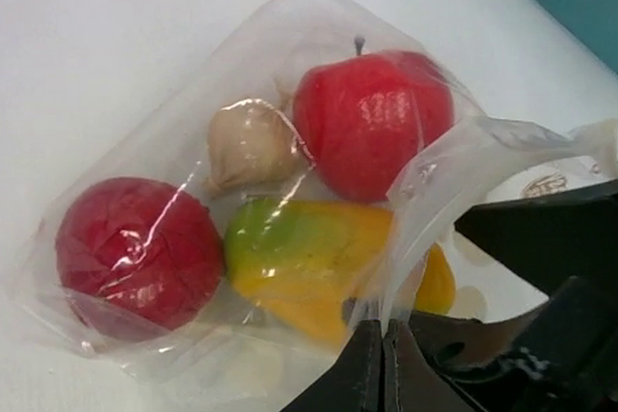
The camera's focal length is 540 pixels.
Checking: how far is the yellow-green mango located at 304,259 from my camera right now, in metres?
0.232 metres or so.
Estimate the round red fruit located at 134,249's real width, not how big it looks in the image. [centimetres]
About 6.3 centimetres, judging by the image.
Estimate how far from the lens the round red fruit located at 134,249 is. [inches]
Looks like 7.9 inches.
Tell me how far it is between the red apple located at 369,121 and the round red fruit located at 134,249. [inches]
My estimate is 4.3 inches.
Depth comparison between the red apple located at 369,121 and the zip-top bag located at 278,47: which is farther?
The zip-top bag is further away.
